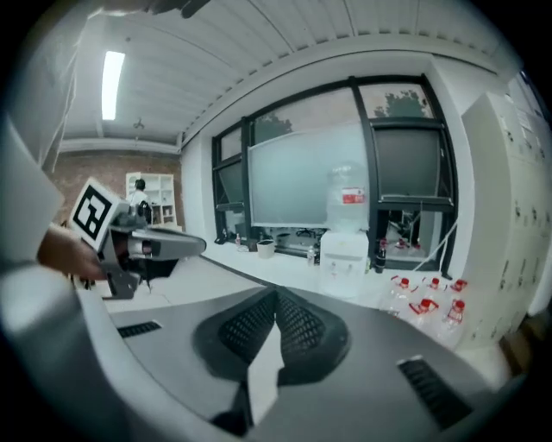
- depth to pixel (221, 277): 1.82m
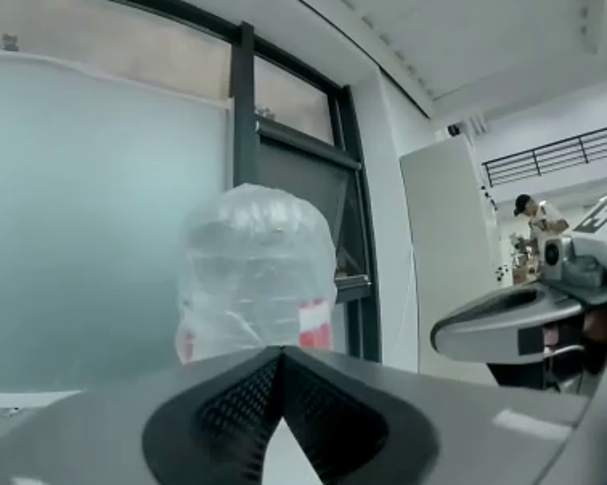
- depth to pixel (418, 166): 1.39m
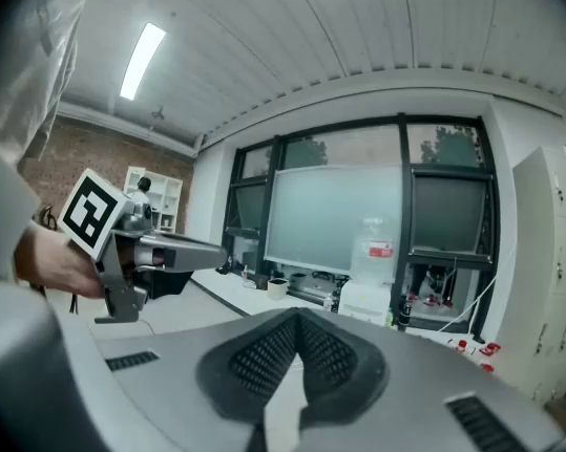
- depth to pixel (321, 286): 1.78m
